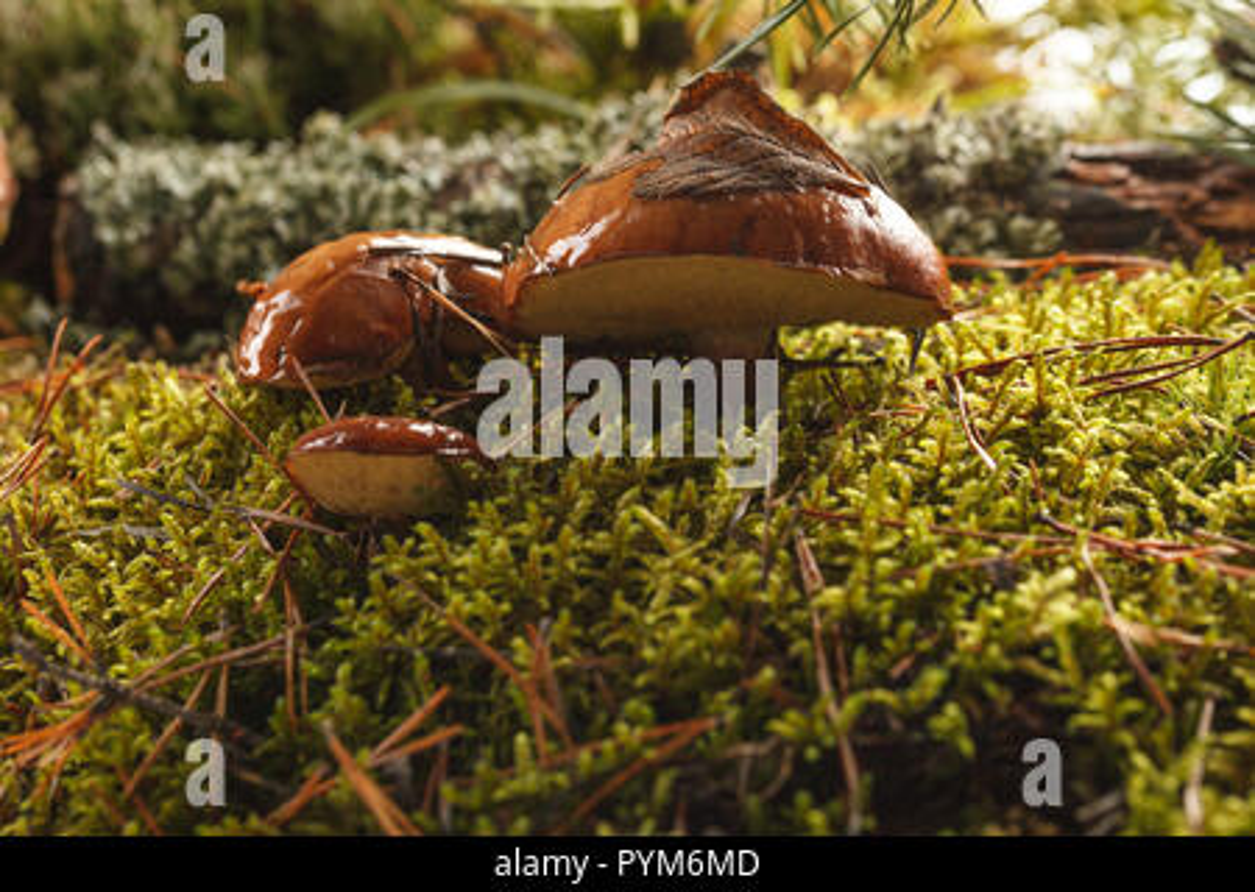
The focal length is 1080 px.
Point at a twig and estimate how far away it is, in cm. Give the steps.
Location: (826, 684)
Edge pixels: (799, 533), (857, 834)
Span in the image = sqrt((857 - 799)^2 + (834 - 533)^2) = 307 px
Real span ≈ 4.2 cm
Distance = focal length * real span / span in the image = 1080 * 4.2 / 307 = 14.8 cm
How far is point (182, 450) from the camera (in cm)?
20.1
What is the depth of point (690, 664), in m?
0.139
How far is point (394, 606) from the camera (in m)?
0.152
